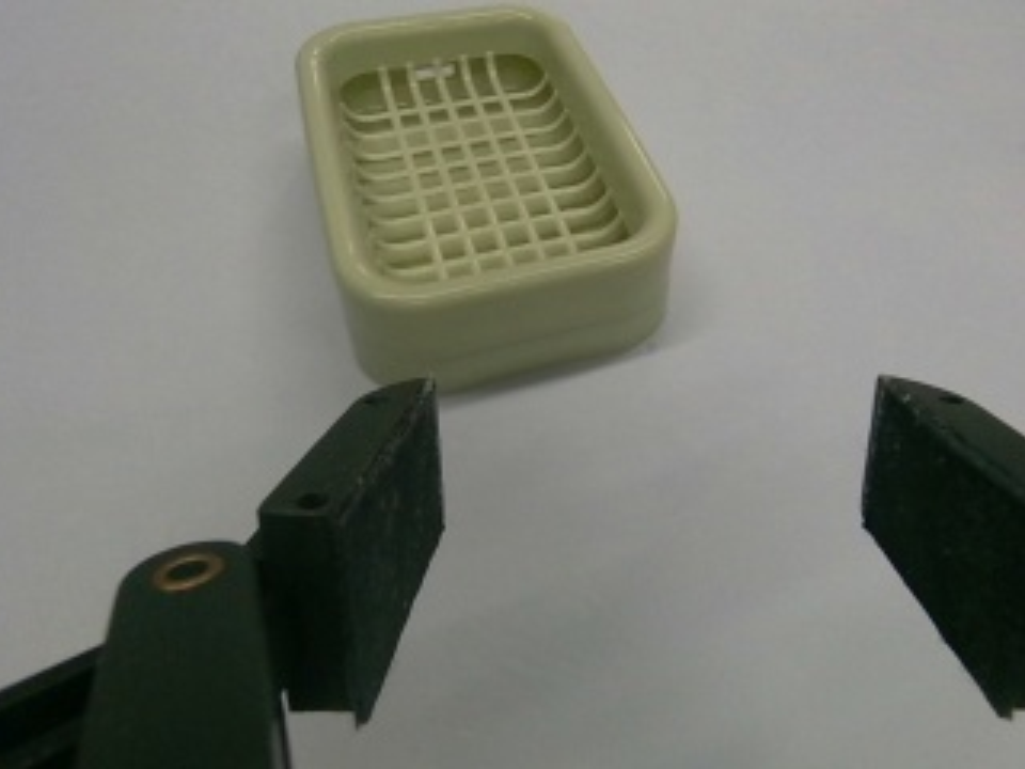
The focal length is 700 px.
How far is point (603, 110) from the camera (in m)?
0.199
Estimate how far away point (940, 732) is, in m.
0.138
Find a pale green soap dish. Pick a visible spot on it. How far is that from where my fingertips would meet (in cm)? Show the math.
Where the fingertips would meet: at (642, 431), depth ~ 11.4 cm
Pale green soap dish: at (501, 216), depth ~ 19.9 cm
Forward = object depth - fingertip depth = 19.9 - 11.4 = 8.5 cm
Right of the fingertips ~ -3.3 cm
Down from the fingertips ~ -5.6 cm
Distance = sqrt(forward**2 + right**2 + down**2) = sqrt(8.5**2 + (-3.3)**2 + (-5.6)**2) = 10.7 cm
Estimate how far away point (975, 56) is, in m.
0.283
